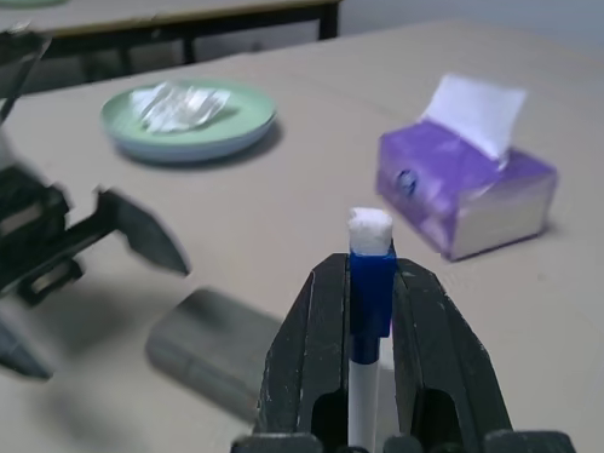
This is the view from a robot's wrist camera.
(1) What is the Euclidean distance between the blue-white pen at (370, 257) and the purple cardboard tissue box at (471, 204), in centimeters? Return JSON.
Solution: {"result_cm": 25.0}
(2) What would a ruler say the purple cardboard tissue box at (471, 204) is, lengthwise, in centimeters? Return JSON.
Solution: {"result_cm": 14.2}
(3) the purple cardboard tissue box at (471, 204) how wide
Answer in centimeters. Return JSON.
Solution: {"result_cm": 8.5}
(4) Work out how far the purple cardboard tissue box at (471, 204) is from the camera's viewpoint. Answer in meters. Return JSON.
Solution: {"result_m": 0.345}
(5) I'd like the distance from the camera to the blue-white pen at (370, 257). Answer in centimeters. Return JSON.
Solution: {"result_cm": 11.6}
